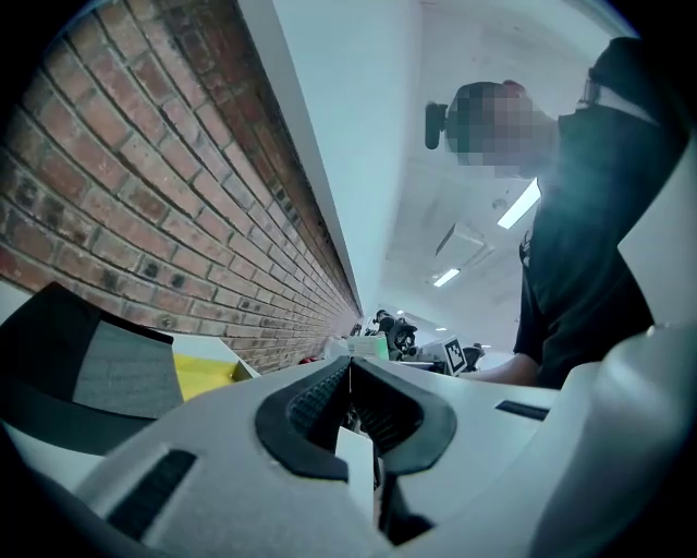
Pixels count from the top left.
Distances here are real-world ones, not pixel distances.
distance between the point at 445,173 and the point at 417,256:
2.27m.
the point at 492,219 range from camera:
1.96m.
the point at 378,149 distance from viewpoint:
0.85m.
true distance the point at 492,219 to the point at 245,181:
3.02m.
camera distance difference the point at 419,193 vs the point at 245,181:
1.90m.
further back: the point at 357,253 or the point at 445,173:
The point at 445,173.
